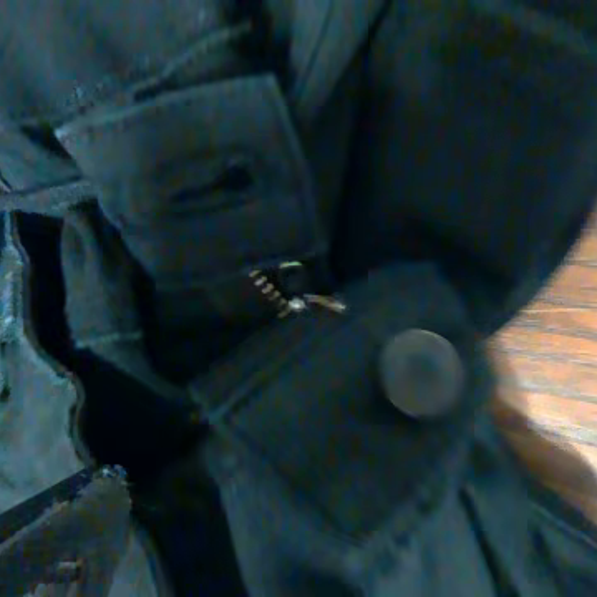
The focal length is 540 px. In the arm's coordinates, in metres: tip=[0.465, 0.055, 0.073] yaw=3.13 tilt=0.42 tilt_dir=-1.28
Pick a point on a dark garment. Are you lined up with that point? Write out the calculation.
Dark garment: pixel (214, 146)
Going straight down, the gripper lands at: (372, 473)
Error right in the image ≈ -0.035 m
Error up in the image ≈ 0.065 m
Image right, in the arm's axes = (cos(yaw), sin(yaw)) = (cos(3.13), sin(3.13)) = (-1.000, 0.012)
Image up, in the arm's axes = (-sin(yaw), cos(yaw)) = (-0.012, -1.000)
Move = error right × image right + error up × image up = -0.035 × (-1.000, 0.012) + 0.065 × (-0.012, -1.000) = (0.034, -0.065) m
New position = tip + move = (0.465, 0.055) + (0.034, -0.065) = (0.499, -0.010) m
Distance to move = √(0.034² + (-0.065)²) = 0.073 m
Lined up (within 0.02 m)? 0.073 ≥ 0.02, so no
